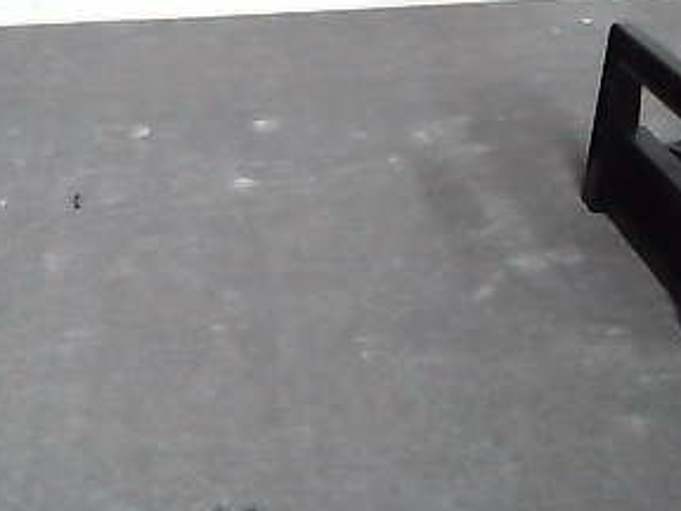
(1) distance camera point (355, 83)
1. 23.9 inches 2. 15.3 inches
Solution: 1
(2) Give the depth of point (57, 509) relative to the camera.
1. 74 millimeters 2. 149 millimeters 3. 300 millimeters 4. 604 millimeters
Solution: 3
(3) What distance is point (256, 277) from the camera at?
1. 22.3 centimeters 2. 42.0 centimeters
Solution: 2
